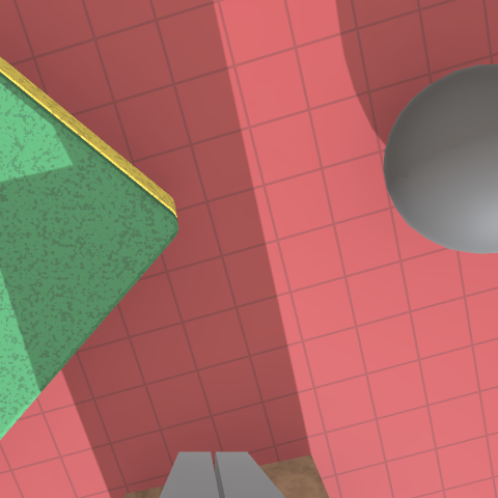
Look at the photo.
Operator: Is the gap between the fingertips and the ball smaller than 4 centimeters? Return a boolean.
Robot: false
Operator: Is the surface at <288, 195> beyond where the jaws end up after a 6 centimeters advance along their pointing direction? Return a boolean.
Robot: false
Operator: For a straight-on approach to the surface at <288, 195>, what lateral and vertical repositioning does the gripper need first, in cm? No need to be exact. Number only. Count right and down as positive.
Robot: 2, -4
